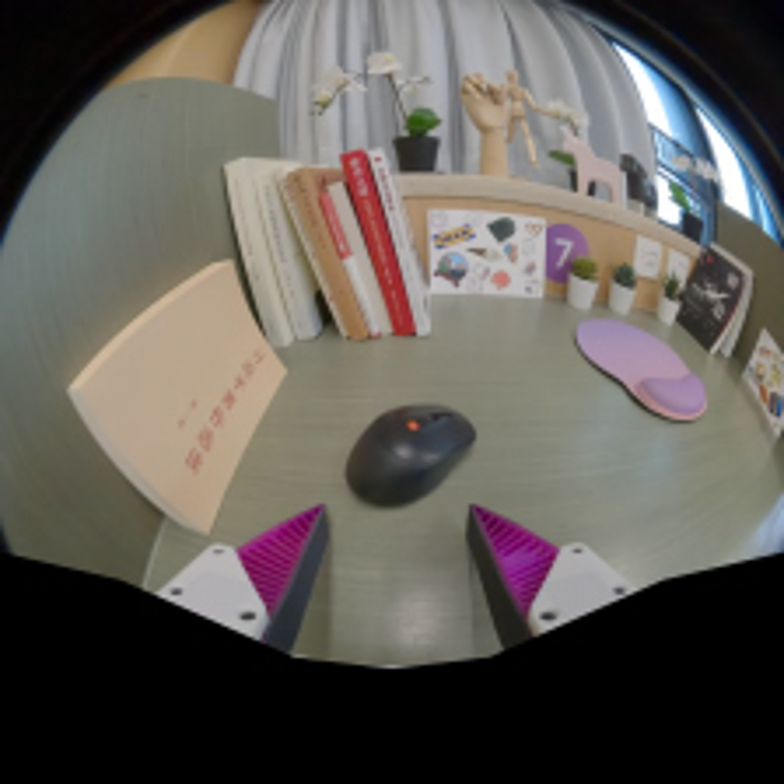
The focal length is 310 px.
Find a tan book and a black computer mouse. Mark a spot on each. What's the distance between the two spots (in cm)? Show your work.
Tan book: at (302, 187), depth: about 27.3 cm
Black computer mouse: at (407, 449), depth: about 20.8 cm
Difference across the image: about 28.8 cm
Depth difference = 27.3 - 20.8 = 6.5 cm
Straight-line distance = sqrt(difference across the image^2 + depth difference^2) = sqrt(28.8^2 + 6.5^2) = 29.5 cm
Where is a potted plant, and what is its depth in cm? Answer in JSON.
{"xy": [624, 281], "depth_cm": 42.5}
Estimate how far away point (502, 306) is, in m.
0.469
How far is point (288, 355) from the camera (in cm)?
38.5
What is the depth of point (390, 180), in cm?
27.6
